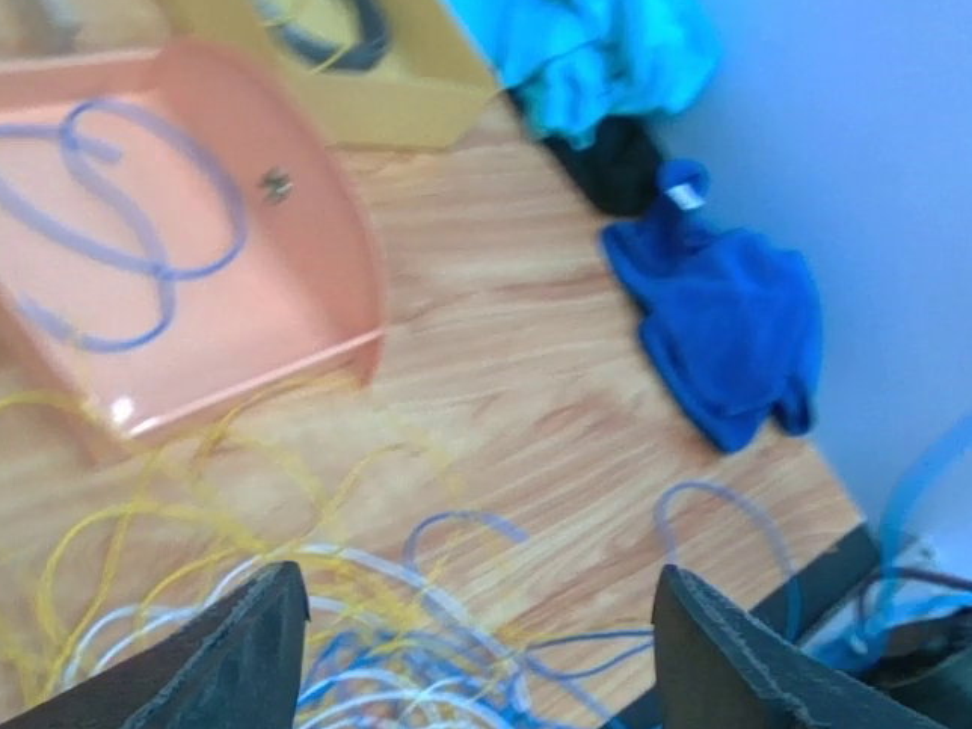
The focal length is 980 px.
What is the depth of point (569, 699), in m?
0.495
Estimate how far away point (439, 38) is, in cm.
67.5
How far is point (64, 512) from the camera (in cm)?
38.4
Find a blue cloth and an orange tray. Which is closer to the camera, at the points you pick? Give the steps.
Blue cloth: pixel (720, 287), depth ~ 72.2 cm
Orange tray: pixel (284, 314), depth ~ 50.5 cm
Depths: 50.5 < 72.2
Closer to the camera: orange tray
